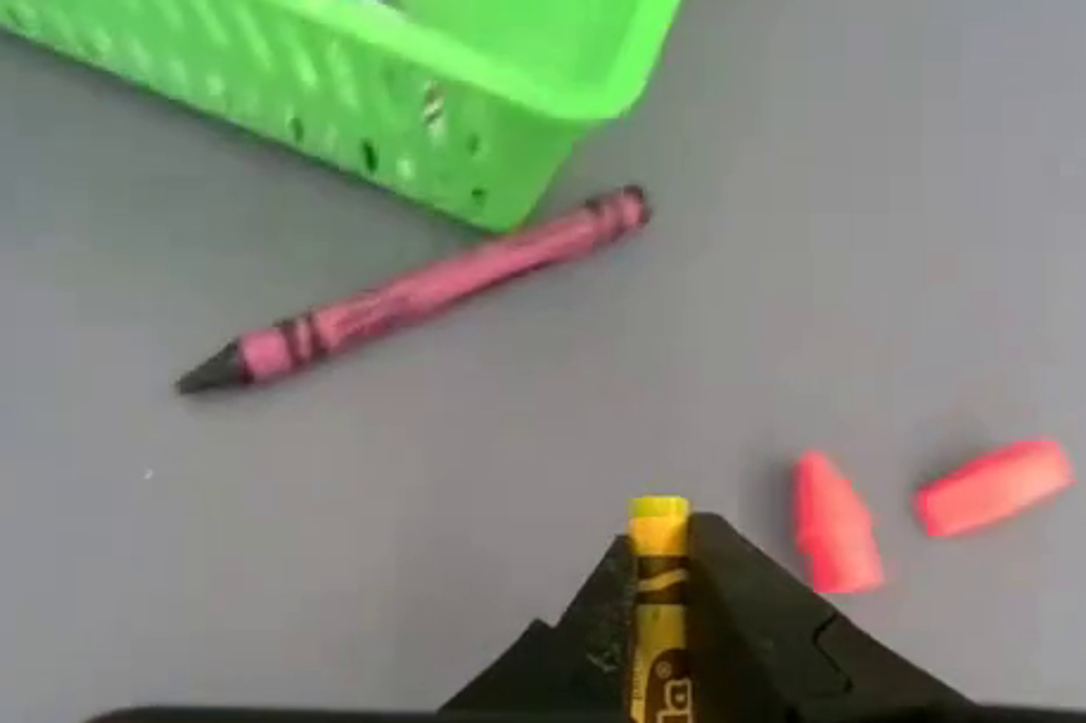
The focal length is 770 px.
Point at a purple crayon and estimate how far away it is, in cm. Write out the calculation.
Location: (280, 349)
Edges: (178, 389), (646, 206)
Apparent size = √((646 − 178)² + (389 − 206)²) = 503 px
Physical size ≈ 9.1 cm
Depth = focal length × physical size ÷ apparent size = 770 × 9.1 ÷ 503 = 13.9 cm
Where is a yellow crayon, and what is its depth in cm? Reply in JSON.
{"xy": [660, 705], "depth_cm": 8.6}
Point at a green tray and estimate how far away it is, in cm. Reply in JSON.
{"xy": [435, 84], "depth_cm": 10.0}
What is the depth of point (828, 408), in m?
0.149
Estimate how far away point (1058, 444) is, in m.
0.154
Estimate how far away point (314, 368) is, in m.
0.138
